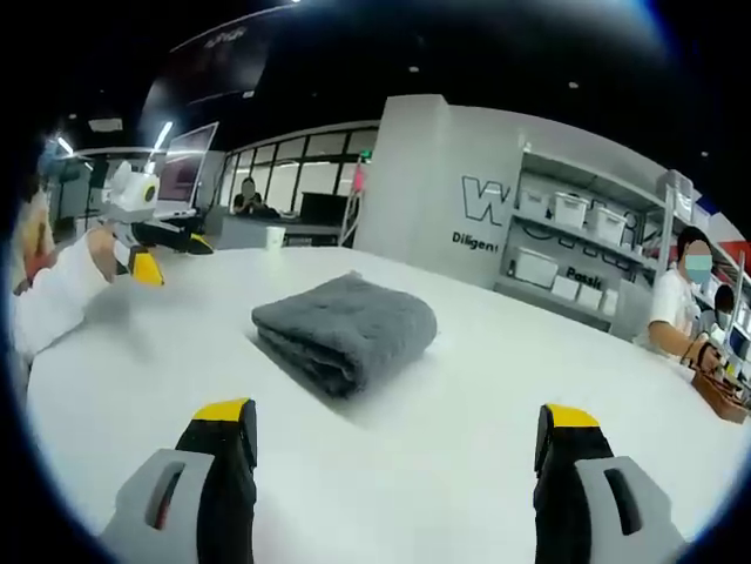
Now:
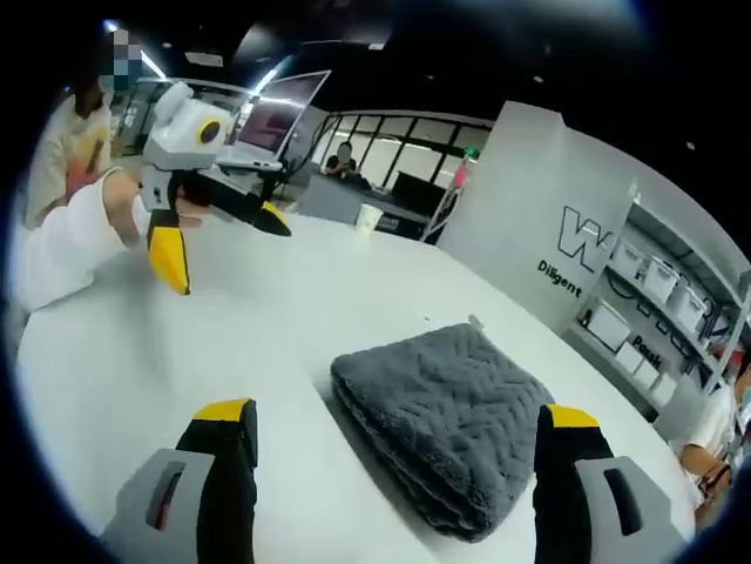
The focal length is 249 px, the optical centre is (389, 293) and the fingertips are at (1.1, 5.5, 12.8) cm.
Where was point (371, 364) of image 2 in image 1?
[279, 307]
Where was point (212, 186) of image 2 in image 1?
[156, 230]
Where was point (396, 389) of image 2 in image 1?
[295, 315]
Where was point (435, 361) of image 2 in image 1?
[326, 298]
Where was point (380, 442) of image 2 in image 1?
[288, 344]
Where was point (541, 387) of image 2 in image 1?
[410, 296]
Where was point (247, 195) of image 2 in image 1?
[179, 232]
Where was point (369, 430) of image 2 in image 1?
[280, 342]
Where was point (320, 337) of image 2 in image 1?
[248, 314]
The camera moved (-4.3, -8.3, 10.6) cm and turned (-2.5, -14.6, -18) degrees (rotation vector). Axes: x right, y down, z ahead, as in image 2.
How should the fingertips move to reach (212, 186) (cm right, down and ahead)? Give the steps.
In image 1: (156, 230)
Lens distortion: too large to triangulate
Depth by eye ≈ 19.1 cm
Right of the camera ≈ -18.3 cm
Down from the camera ≈ -11.1 cm
From the fingertips = (right, down, depth) - fingertips = (-18.3, -11.1, 19.1) - (1.1, 5.5, 12.8) = (-19.4, -16.6, 6.3) cm
Between the fingers? no
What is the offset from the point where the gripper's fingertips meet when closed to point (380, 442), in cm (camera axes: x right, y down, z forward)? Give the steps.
In image 1: (288, 344)
Lens distortion: too large to triangulate
Depth by eye ≈ 14.5 cm
Right of the camera ≈ -0.6 cm
Down from the camera ≈ 10.0 cm
From the fingertips = (right, down, depth) - fingertips = (-0.6, 10.0, 14.5) - (1.1, 5.5, 12.8) = (-1.7, 4.5, 1.7) cm
Between the fingers? no
